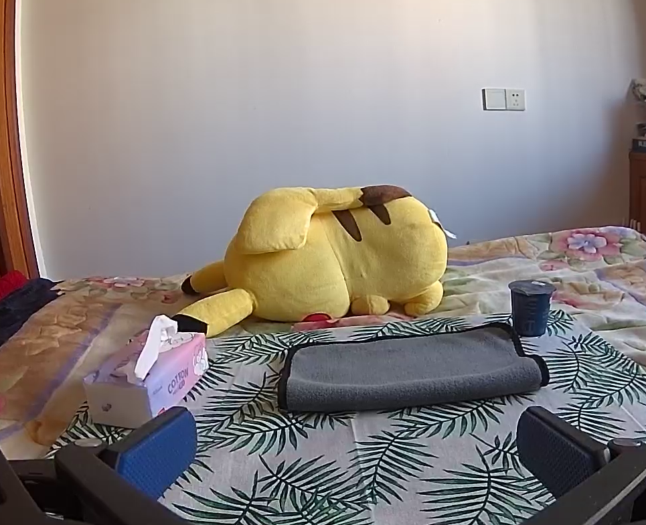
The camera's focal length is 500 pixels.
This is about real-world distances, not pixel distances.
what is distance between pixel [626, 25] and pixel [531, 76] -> 1.8 ft
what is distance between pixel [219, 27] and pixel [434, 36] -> 2.5 ft
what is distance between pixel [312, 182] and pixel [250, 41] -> 1.9 ft
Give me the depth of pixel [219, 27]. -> 5.4 ft
